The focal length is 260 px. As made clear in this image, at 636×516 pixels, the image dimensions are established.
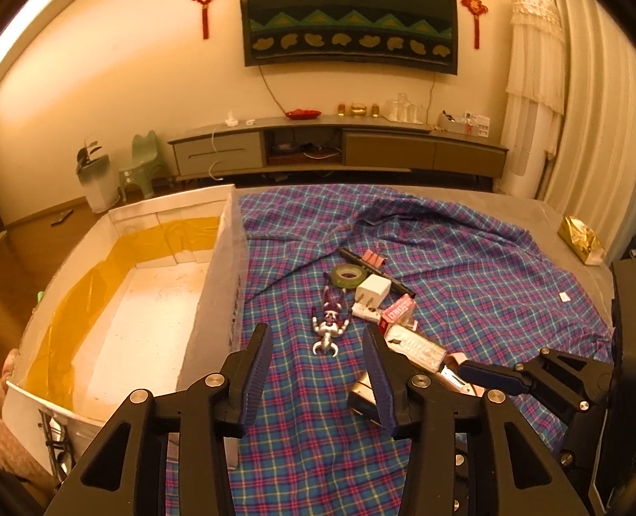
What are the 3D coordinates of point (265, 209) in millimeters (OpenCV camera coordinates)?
(-101, -94, 491)

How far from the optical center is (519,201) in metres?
0.582

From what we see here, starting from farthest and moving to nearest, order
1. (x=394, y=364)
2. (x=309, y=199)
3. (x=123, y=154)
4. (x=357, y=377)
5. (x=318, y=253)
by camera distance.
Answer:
(x=123, y=154)
(x=309, y=199)
(x=318, y=253)
(x=357, y=377)
(x=394, y=364)

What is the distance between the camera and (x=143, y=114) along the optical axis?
1479mm

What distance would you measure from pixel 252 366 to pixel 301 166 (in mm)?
1559

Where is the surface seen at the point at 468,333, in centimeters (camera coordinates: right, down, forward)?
(18.2, 9.1, 27.1)

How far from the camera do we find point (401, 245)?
0.402 metres

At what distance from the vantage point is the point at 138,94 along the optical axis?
1.365 metres

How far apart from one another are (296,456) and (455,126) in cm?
199.1

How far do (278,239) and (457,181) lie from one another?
1711 millimetres

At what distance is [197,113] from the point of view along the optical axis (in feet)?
5.085

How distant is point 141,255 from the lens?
363 mm

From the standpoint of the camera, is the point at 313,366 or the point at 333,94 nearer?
the point at 313,366

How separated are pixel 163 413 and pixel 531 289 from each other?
1.555ft

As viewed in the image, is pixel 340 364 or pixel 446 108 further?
pixel 446 108

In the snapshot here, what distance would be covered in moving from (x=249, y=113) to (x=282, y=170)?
0.541m

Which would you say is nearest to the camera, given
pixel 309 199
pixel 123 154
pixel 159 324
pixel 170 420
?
pixel 170 420

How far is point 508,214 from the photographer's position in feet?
1.702

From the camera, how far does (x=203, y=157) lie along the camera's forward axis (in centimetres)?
147.0

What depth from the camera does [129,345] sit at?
0.261m

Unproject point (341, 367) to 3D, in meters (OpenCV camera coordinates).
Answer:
(0.024, 0.114, 0.254)

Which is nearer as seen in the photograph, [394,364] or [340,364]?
[394,364]

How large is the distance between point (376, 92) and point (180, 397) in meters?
1.919
